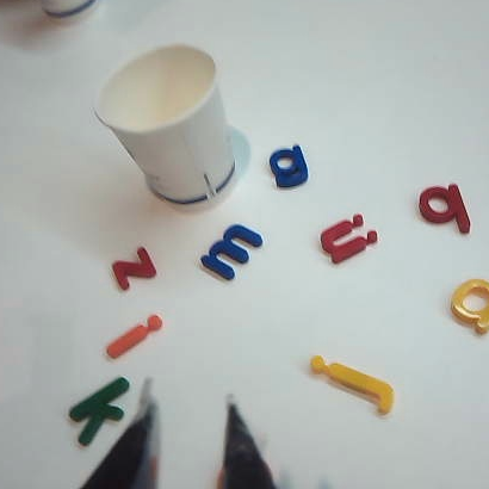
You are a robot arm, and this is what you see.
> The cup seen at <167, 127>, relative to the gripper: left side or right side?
Left
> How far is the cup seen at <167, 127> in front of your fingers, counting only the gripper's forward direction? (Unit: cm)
About 19.3 cm
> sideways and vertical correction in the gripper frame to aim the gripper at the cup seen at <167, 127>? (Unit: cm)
Left by 3.2 cm, down by 3.1 cm
